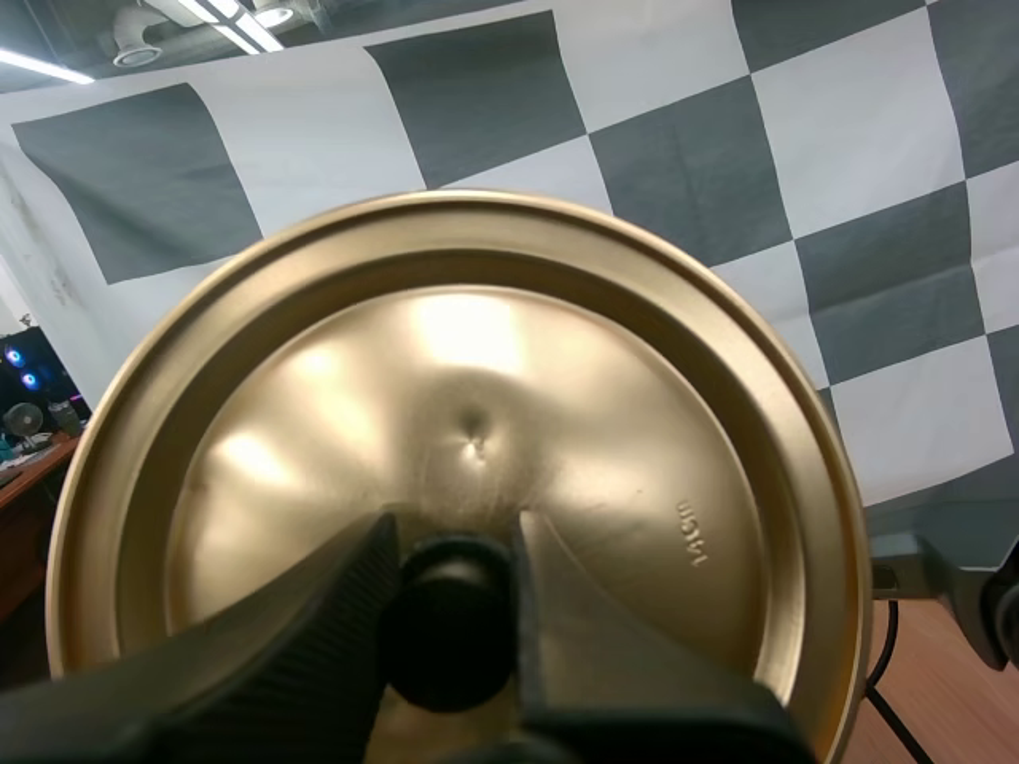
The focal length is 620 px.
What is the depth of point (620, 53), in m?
0.554
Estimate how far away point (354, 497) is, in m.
0.148
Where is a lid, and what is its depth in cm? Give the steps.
Pixel: (451, 358)
Edge pixels: (98, 412), (857, 499)
Span in pixels = √((857 − 98)² + (499 − 412)²) = 764 px
Physical span ≈ 17.7 cm
Distance = focal length × physical span / span in pixels = 620 × 17.7 / 764 = 14.4 cm
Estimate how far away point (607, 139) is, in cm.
57.4
